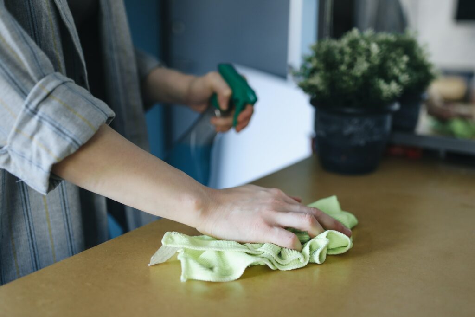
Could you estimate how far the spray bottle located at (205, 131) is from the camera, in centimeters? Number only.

121.4

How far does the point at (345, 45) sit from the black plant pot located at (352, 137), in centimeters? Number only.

15.0

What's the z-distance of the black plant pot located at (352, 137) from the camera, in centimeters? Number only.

109.9

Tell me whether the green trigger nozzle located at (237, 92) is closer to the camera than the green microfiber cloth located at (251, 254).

no

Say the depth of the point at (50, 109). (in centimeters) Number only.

76.5

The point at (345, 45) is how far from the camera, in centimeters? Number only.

109.8

